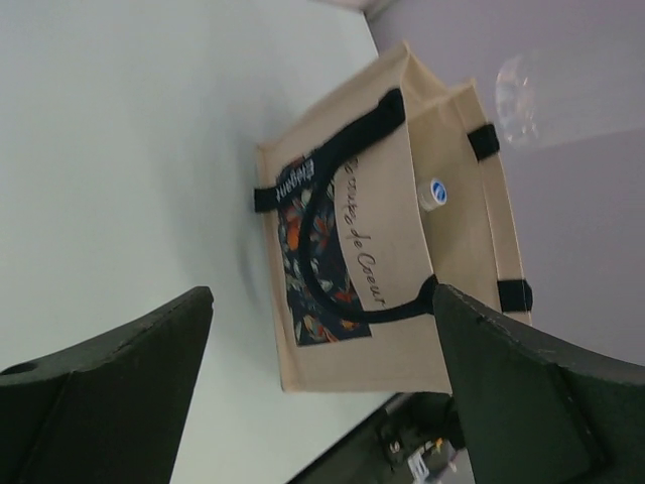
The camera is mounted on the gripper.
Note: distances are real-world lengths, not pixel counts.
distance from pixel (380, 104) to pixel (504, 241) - 221 mm
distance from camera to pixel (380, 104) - 360 mm
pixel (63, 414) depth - 66 mm
